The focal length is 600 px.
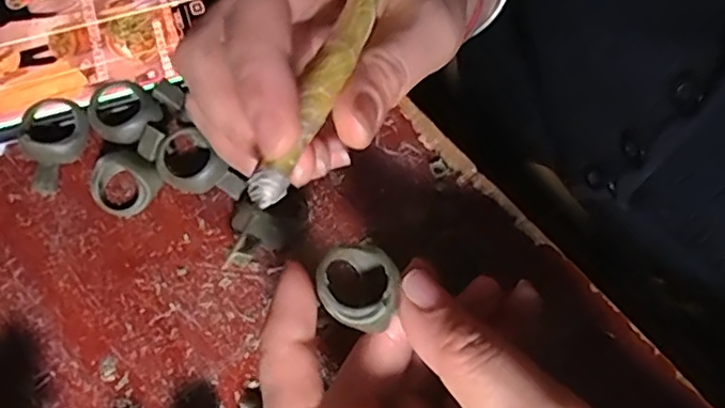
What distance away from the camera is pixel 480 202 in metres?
0.239

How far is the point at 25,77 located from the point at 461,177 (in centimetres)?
18.6

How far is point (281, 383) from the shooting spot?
157 millimetres

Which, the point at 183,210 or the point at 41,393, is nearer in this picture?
the point at 41,393

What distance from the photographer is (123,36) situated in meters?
0.259

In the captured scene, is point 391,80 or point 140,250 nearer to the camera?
point 391,80

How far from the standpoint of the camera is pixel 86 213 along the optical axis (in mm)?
238

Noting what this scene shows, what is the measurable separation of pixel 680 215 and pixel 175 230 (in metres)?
0.199

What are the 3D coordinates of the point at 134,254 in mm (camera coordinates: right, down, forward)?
(-88, 20, 231)

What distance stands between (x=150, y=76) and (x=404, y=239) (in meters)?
0.127

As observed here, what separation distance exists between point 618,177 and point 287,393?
176 millimetres

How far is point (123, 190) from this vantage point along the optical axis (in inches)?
9.50

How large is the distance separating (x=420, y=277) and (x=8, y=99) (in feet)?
0.618

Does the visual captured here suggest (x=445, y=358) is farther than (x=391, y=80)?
No

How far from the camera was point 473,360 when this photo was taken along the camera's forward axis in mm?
154

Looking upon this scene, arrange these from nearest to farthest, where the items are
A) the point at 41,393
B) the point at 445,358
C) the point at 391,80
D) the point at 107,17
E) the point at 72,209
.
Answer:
the point at 445,358 → the point at 391,80 → the point at 41,393 → the point at 72,209 → the point at 107,17

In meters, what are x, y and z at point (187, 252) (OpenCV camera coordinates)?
(-0.068, 0.019, 0.231)

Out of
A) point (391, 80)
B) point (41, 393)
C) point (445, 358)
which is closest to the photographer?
point (445, 358)

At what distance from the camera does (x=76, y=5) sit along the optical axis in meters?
0.266

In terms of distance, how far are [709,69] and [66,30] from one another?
255 mm

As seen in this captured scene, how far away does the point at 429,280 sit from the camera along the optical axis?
17.6 centimetres

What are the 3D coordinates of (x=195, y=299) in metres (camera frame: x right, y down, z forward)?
(-0.063, 0.036, 0.224)

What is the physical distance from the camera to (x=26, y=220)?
0.777 ft
